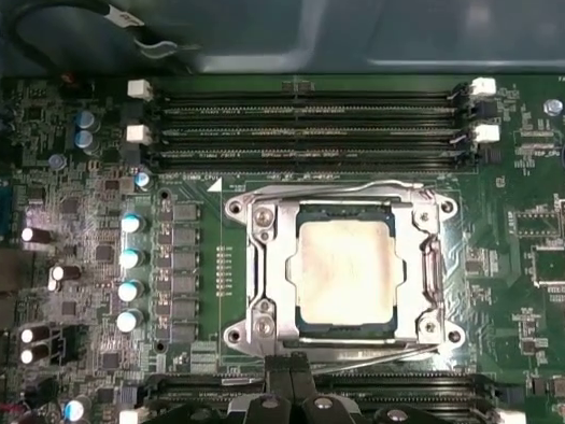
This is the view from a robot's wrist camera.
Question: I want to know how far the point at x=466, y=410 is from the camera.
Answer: 17.8 cm

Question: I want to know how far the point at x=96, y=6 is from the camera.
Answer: 14.5 cm

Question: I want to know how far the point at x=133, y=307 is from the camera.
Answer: 18.2 cm

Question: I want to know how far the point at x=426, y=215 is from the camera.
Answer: 18.7 cm

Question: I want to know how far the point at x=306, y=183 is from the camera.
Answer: 19.1 cm

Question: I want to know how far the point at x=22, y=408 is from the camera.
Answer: 15.9 cm

